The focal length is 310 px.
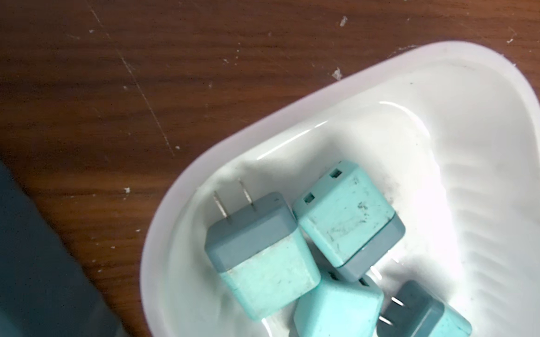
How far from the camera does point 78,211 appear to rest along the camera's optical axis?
0.524ft

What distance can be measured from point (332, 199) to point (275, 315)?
80 mm

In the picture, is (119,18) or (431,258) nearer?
(119,18)

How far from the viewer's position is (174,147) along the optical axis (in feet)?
0.522

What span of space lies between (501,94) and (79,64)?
0.586ft

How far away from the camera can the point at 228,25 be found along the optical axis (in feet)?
0.490

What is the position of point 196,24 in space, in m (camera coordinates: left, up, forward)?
(0.031, 0.060, 0.148)

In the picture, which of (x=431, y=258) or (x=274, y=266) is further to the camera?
(x=431, y=258)

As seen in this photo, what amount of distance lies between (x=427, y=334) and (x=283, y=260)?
9.8 centimetres

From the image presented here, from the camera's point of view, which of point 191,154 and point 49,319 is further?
point 191,154

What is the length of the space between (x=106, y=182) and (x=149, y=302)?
0.064 m

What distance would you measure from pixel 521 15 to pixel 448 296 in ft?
0.580

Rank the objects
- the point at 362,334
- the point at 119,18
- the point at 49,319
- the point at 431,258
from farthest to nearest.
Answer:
the point at 431,258
the point at 362,334
the point at 119,18
the point at 49,319

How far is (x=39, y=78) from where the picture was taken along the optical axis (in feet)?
0.479

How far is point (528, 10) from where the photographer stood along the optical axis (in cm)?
17.0

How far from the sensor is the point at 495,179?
0.148 metres

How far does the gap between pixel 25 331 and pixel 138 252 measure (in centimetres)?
6.3

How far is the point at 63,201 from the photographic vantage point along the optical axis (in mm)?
158

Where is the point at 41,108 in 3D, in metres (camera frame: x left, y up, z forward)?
(0.092, 0.023, 0.149)

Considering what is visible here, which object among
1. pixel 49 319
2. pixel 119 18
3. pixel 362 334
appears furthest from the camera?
pixel 362 334

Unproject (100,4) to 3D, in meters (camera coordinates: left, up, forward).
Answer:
(0.067, 0.063, 0.142)

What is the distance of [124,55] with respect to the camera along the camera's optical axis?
0.148m

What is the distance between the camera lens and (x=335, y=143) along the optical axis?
17.0 centimetres
